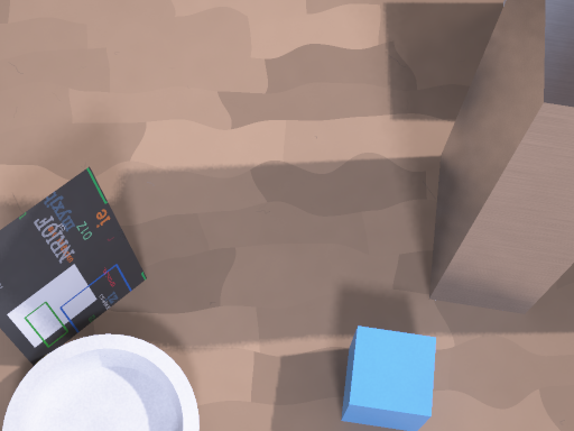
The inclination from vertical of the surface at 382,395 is 90°.
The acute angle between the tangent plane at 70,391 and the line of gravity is 90°.
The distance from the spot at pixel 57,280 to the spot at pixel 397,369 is 10.9 cm.
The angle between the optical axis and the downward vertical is 26°.
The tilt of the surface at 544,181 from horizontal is 90°.
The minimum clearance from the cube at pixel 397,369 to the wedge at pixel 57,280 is 7.4 cm.
